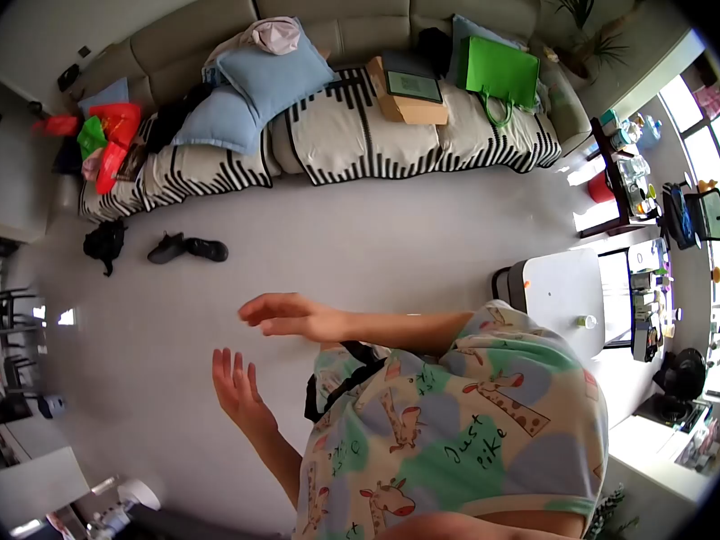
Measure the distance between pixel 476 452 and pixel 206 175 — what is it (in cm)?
147.2

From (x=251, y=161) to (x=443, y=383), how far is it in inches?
48.96

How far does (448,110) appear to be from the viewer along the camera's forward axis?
3.541ft

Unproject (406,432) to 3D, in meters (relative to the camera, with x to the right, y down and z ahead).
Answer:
(0.045, 0.150, 0.223)

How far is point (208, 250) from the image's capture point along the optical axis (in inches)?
55.60

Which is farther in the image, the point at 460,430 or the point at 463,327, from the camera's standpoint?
the point at 463,327

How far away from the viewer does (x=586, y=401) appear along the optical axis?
13.0cm

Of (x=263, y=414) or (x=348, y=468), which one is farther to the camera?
(x=263, y=414)

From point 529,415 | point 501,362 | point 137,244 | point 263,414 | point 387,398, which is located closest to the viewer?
point 529,415

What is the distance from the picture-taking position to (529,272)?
1082 millimetres

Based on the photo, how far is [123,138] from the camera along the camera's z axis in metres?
1.062

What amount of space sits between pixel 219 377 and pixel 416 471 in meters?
0.319

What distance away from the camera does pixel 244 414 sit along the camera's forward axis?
13.23 inches

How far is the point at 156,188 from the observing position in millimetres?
1152

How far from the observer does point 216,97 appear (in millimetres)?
996

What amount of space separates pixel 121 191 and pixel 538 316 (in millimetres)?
2340

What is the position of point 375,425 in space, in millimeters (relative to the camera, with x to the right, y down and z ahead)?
(18, 160, 253)

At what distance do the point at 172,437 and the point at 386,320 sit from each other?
2.355 meters

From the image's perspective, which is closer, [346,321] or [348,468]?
[348,468]

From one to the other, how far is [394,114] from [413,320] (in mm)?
986

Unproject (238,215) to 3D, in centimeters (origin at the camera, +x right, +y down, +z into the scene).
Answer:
(-70.7, -31.8, 148.9)

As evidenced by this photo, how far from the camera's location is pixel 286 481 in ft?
1.109

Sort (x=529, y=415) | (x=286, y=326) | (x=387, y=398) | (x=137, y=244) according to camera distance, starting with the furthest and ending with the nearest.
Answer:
(x=137, y=244), (x=286, y=326), (x=387, y=398), (x=529, y=415)
